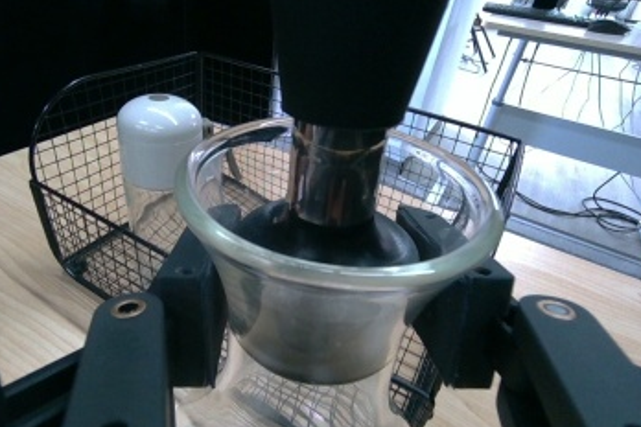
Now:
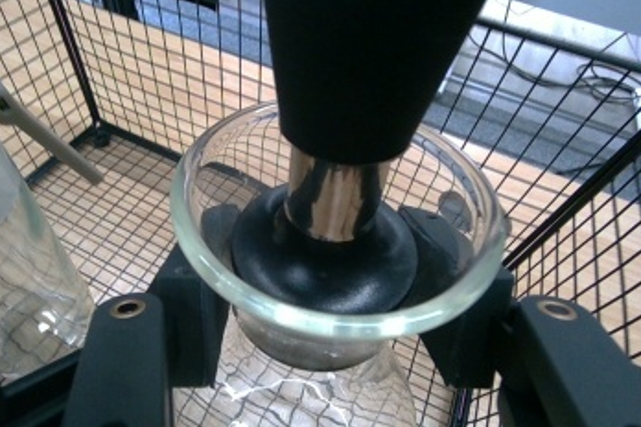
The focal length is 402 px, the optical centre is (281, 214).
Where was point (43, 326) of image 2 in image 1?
hidden
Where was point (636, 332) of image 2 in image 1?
hidden
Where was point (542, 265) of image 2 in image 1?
hidden
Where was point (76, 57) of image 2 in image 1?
hidden
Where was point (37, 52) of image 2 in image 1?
hidden
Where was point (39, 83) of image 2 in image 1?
hidden
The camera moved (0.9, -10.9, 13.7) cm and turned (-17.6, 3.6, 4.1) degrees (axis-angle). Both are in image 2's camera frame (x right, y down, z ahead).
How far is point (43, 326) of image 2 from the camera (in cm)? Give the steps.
Match in image 1: hidden, so can't triangulate
Depth ≈ 18.3 cm
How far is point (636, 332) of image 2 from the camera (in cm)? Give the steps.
Match in image 1: hidden, so can't triangulate
Depth ≈ 26.6 cm
